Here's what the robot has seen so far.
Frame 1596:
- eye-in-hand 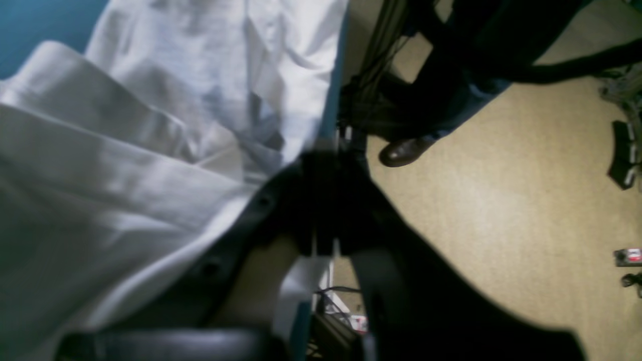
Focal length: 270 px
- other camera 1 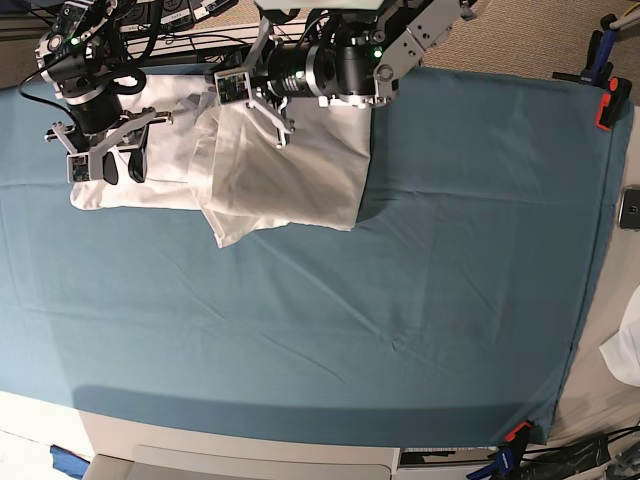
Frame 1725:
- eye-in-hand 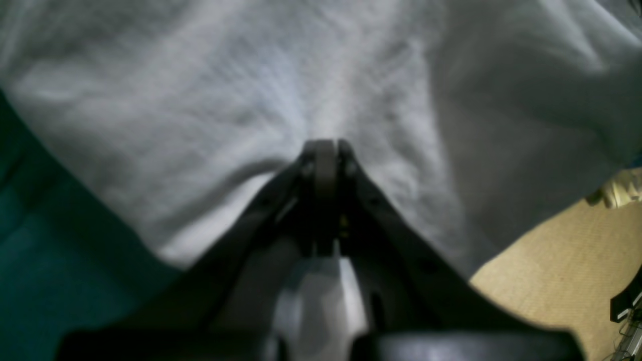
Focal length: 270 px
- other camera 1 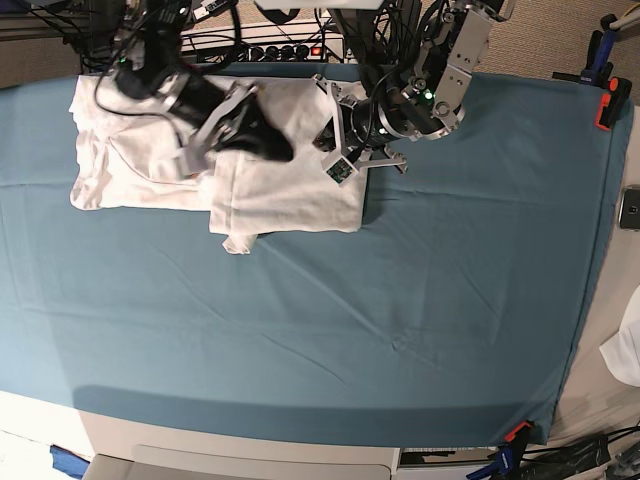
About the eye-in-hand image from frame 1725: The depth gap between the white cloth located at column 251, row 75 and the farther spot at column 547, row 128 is 0.037 m.
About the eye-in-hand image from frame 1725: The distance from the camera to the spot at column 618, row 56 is 0.159 m.
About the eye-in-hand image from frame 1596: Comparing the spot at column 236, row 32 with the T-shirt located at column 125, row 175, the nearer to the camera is the T-shirt located at column 125, row 175.
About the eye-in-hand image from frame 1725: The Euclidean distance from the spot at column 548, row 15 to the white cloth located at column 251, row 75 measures 0.164 m.
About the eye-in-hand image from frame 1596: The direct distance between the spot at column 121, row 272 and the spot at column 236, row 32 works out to 0.183 m.
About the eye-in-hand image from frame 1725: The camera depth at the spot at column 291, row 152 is 0.125 m.
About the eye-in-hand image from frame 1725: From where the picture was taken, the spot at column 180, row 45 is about 0.108 m away.
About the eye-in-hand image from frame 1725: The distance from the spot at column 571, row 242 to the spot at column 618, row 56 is 1.362 m.
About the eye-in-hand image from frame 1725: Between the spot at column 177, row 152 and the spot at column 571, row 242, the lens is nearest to the spot at column 177, row 152.
